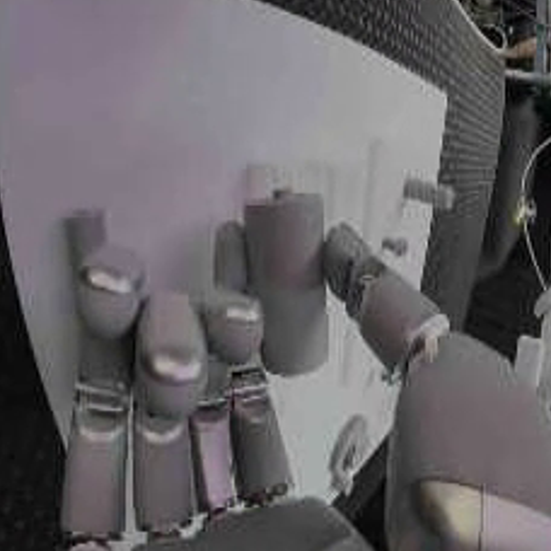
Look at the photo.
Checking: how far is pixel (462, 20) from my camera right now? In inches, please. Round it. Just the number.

12

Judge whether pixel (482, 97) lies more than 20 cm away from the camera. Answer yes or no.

yes

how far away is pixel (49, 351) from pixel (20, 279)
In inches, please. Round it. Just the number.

1

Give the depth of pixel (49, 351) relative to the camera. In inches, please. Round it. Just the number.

4

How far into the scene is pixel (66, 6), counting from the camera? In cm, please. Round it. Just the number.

9

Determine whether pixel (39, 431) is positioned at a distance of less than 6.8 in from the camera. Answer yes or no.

yes

